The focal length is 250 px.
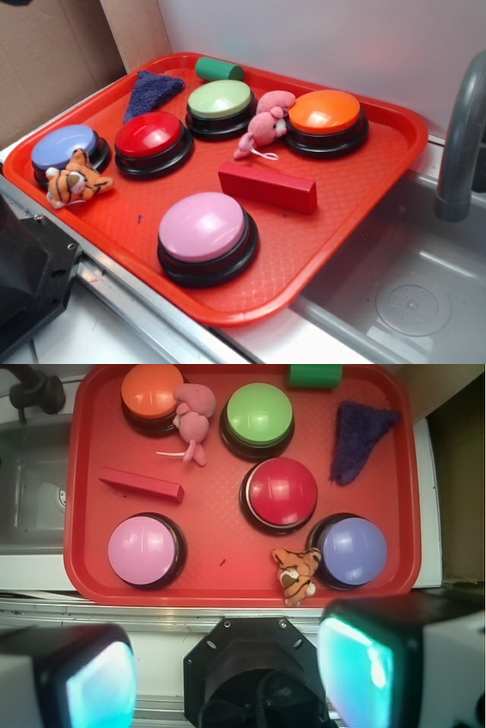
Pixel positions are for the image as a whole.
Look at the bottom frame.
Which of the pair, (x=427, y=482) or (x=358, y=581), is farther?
(x=427, y=482)

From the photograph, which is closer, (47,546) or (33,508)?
(47,546)

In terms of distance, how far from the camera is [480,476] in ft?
0.86

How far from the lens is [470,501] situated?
0.28 metres

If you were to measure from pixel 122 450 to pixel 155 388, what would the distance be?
0.08 metres

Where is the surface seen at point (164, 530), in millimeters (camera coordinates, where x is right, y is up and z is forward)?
(-68, 20, 259)

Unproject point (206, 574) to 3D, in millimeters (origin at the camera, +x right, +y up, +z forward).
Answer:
(-28, -28, 290)

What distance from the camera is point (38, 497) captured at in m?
0.35

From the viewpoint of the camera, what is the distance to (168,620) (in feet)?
0.94

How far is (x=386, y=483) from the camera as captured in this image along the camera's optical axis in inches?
11.84

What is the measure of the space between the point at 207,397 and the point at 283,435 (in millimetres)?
92

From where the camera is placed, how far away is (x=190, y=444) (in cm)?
27.0

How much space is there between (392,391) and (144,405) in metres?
0.30

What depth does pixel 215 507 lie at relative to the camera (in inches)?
11.53

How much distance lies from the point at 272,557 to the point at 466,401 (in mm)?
310

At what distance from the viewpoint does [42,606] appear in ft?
0.95
